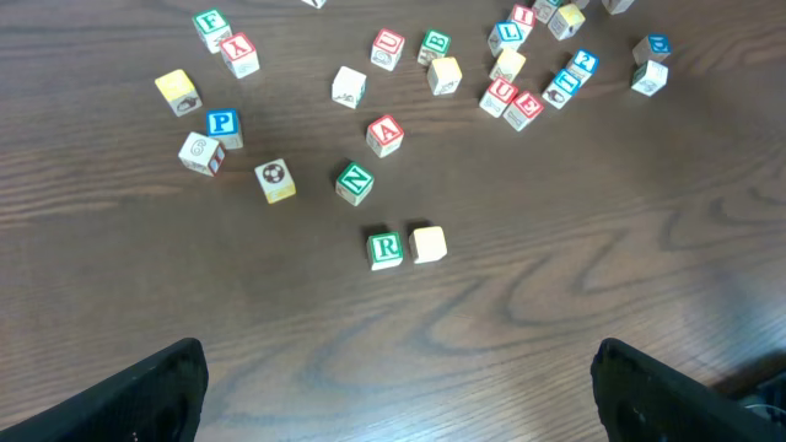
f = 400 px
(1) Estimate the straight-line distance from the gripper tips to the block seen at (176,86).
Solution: 16.8 in
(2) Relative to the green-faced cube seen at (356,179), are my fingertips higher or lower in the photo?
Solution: lower
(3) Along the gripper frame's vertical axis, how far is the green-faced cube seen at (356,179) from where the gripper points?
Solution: down 2.8 in
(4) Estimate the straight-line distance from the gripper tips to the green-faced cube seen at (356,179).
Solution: 13.0 in
